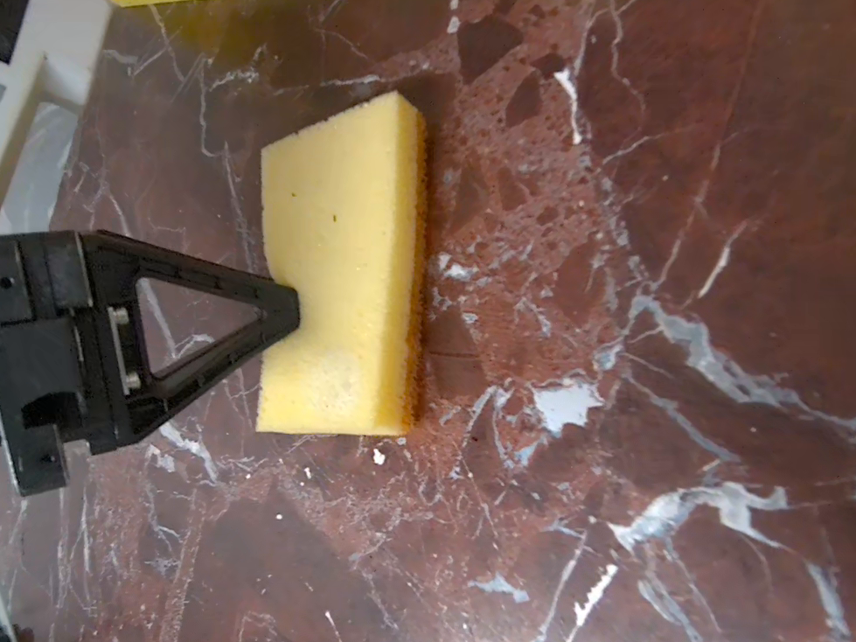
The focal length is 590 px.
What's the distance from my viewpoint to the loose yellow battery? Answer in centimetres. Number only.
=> not in this picture
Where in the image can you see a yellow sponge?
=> column 342, row 281
